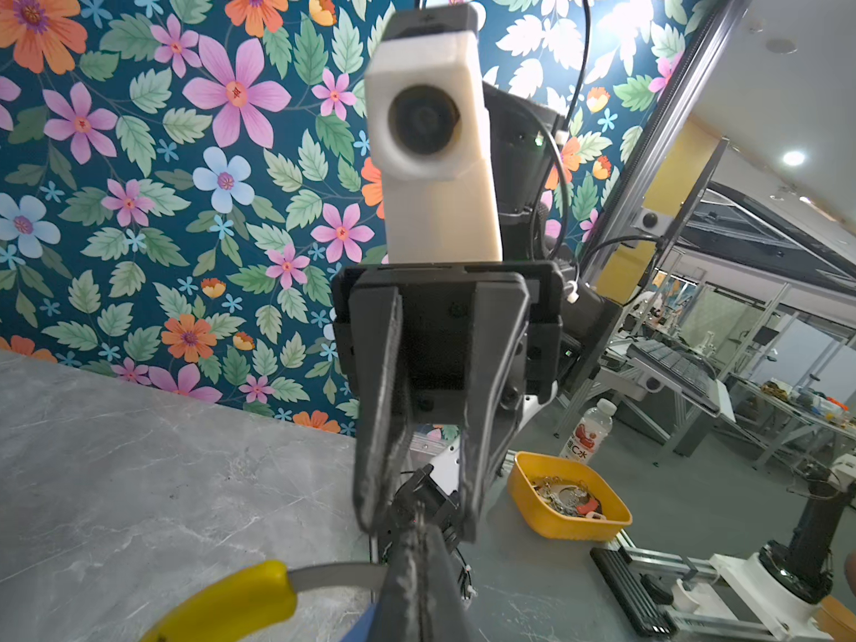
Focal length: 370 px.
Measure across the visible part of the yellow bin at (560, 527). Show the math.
Physical size ≈ 26.8 cm
Edge pixels: (508, 488), (630, 512)
Size in pixels = sqrt((630 - 508)^2 + (512 - 488)^2) = 124 px
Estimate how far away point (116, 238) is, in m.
0.592
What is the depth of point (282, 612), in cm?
12.5
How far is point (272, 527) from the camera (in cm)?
49.7
